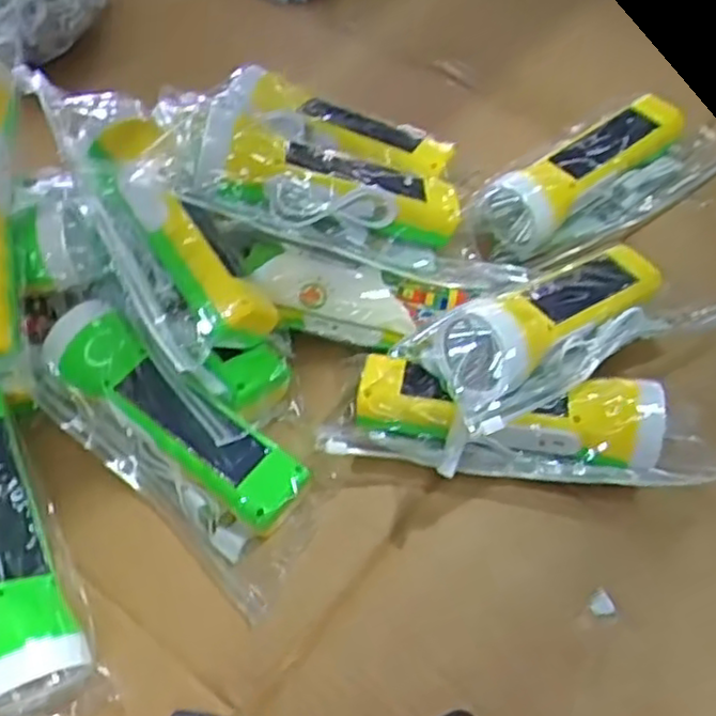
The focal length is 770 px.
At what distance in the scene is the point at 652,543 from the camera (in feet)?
1.388

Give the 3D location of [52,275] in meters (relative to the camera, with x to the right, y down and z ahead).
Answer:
(-0.174, -0.047, 0.438)

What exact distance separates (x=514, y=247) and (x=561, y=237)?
0.109ft

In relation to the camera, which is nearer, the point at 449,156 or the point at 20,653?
the point at 20,653

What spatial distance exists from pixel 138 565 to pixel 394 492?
0.479ft

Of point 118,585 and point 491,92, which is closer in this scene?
point 118,585

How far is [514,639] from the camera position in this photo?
1.333 ft

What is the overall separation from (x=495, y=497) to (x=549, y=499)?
32mm

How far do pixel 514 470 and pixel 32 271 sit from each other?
0.286 m

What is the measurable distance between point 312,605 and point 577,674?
0.143 m

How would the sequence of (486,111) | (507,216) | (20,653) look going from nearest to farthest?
(20,653) → (507,216) → (486,111)

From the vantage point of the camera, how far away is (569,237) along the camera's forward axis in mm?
503

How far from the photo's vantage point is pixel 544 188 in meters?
0.481

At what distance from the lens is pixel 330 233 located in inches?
17.96

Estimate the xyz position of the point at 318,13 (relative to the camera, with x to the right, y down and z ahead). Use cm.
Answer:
(-3.5, -31.1, 69.0)

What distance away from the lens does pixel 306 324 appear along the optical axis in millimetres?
474

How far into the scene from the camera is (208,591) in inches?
15.93

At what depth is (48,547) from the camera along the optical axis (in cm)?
39.4

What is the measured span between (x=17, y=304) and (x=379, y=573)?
0.243 meters

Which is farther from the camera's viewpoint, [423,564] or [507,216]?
[507,216]

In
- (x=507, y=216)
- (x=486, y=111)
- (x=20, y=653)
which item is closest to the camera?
(x=20, y=653)

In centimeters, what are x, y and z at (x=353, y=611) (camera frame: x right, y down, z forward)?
(-0.3, 13.3, 40.1)

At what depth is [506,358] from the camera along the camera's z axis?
382 mm
